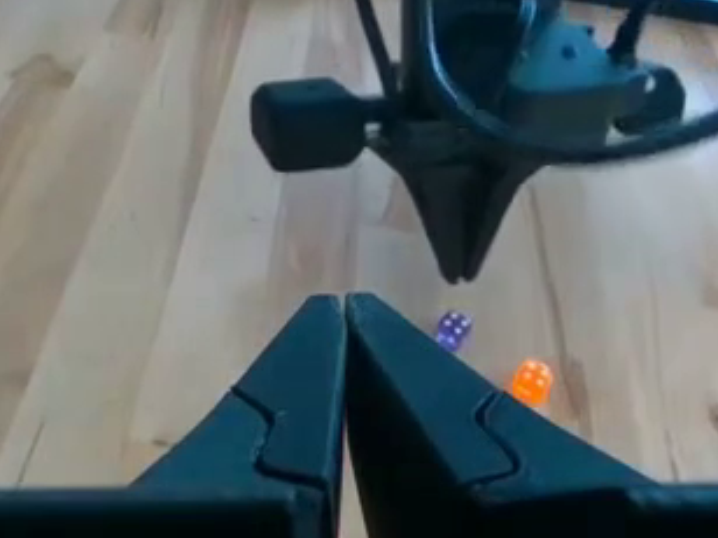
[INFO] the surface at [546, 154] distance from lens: 27.8 centimetres
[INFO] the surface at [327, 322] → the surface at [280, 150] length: 21.0 centimetres
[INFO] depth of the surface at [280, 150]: 29.6 centimetres
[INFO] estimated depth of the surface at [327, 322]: 9.6 centimetres
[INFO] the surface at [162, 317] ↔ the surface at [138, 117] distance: 14.2 centimetres
